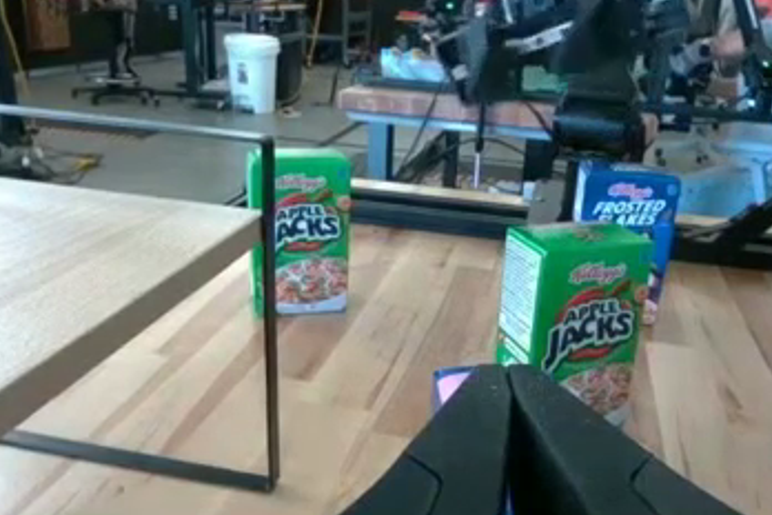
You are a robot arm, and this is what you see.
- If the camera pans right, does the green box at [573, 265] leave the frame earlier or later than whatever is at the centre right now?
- later
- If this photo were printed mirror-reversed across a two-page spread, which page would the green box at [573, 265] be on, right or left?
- left
